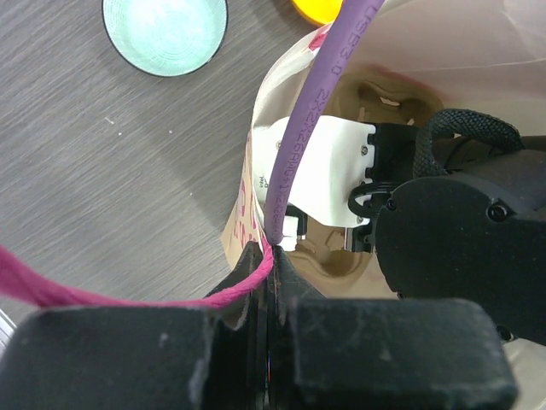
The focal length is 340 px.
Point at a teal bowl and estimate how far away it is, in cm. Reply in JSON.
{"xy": [167, 38], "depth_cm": 34.5}
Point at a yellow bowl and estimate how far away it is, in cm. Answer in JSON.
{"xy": [319, 12], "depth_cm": 32.6}
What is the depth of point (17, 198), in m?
0.376
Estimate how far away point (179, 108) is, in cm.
37.1
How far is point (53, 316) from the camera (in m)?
0.033
